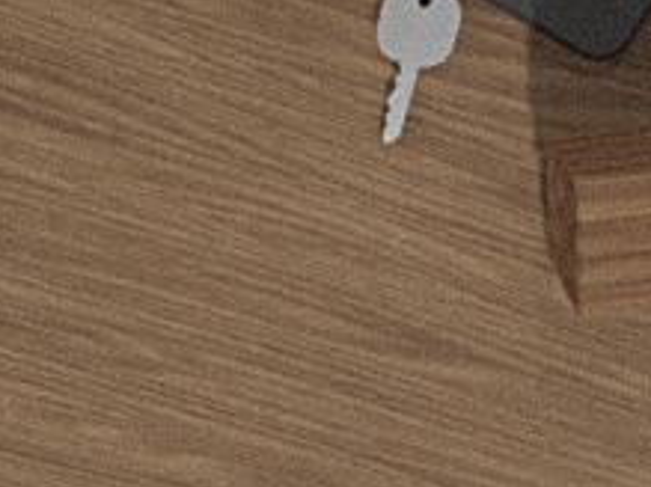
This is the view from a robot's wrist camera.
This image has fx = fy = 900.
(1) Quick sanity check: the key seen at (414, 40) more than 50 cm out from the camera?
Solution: No
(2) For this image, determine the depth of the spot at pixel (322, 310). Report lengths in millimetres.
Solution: About 302 mm
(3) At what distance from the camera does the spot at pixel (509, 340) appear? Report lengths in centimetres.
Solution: About 30.5 cm
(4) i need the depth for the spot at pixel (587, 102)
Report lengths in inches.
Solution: About 10.8 in
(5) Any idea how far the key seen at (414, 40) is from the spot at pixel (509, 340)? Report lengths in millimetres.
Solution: About 107 mm
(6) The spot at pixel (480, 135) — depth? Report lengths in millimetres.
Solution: About 278 mm
